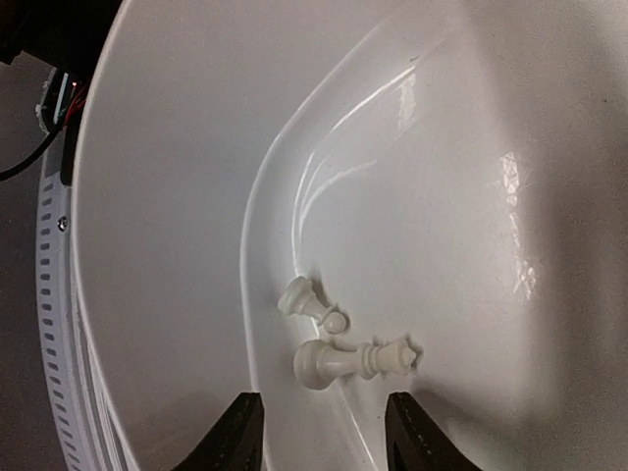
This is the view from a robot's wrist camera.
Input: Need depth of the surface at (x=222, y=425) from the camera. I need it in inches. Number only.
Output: 2.8
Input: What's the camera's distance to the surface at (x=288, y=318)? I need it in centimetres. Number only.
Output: 11.4
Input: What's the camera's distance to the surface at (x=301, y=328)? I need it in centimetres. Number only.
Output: 11.3
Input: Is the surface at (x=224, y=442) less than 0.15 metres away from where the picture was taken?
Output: yes
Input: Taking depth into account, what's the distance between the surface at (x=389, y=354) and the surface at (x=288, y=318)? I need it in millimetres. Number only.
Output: 37
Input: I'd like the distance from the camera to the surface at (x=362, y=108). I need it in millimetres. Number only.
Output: 107
